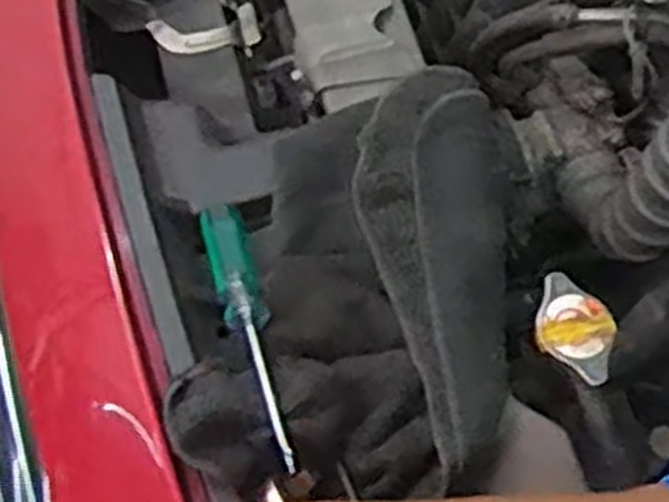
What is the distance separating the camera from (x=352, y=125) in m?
0.599

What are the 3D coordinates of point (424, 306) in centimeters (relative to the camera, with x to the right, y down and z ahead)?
(4.7, 2.9, 52.7)

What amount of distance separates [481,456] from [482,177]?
158mm

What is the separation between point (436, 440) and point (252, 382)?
10.1 cm

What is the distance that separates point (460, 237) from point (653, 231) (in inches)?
8.50

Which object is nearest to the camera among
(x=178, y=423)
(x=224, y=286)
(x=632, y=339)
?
(x=178, y=423)

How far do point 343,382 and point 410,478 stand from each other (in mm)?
58

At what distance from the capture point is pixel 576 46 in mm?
744

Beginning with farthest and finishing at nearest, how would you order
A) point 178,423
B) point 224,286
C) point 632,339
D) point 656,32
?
1. point 656,32
2. point 632,339
3. point 224,286
4. point 178,423

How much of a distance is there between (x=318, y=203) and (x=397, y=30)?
0.468ft

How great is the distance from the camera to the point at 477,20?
2.561 feet

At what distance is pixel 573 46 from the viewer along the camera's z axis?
2.445 feet

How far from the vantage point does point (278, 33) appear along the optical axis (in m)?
0.705

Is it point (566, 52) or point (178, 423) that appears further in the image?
point (566, 52)

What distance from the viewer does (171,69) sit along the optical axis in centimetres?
68.4

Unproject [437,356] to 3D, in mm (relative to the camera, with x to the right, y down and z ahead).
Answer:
(52, 53, 512)

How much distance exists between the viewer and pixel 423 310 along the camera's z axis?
0.526 metres

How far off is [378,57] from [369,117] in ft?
0.180

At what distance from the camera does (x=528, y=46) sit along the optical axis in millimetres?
753

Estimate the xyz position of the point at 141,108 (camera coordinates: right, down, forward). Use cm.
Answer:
(-12.0, -8.9, 64.1)

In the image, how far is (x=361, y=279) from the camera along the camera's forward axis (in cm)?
55.1

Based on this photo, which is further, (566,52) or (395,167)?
(566,52)

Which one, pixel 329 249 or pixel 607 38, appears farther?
pixel 607 38
